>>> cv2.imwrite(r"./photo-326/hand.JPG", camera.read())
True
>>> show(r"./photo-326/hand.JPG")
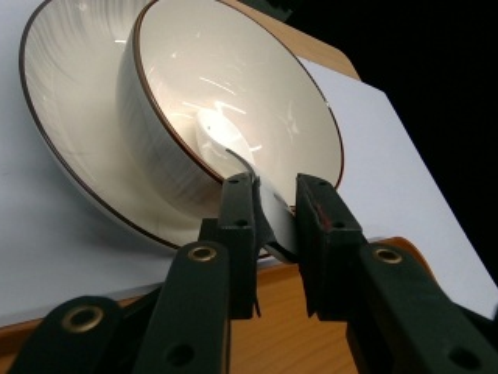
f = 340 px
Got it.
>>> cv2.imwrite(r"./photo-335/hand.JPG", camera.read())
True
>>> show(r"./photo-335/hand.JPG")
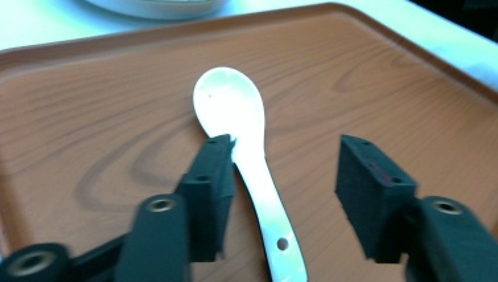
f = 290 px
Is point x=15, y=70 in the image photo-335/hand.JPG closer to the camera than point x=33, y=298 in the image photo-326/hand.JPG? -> No
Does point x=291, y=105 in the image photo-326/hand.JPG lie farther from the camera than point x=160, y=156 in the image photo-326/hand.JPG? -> Yes
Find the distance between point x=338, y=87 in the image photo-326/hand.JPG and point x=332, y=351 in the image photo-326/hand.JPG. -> Approx. 31.0 centimeters
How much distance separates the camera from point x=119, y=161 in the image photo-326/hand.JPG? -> Approx. 16.7 centimeters
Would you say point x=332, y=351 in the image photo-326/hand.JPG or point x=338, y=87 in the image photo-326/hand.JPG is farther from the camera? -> Point x=338, y=87 in the image photo-326/hand.JPG
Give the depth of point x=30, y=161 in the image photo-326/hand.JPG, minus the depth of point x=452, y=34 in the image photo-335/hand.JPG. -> -26.0 centimeters
